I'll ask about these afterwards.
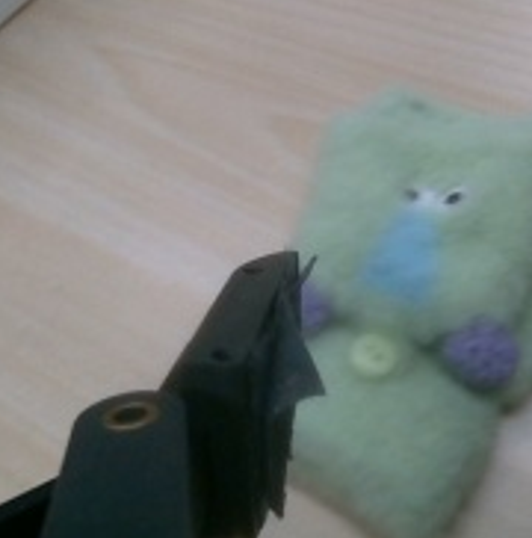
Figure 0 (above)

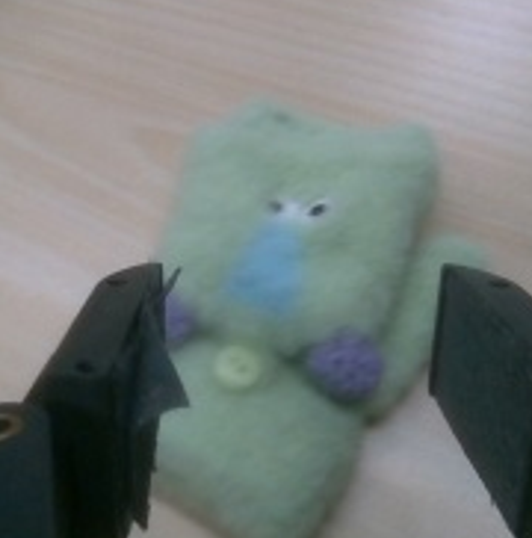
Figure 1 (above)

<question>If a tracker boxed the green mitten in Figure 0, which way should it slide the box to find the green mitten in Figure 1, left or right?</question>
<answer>Left</answer>
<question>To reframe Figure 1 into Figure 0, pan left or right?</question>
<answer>Left</answer>
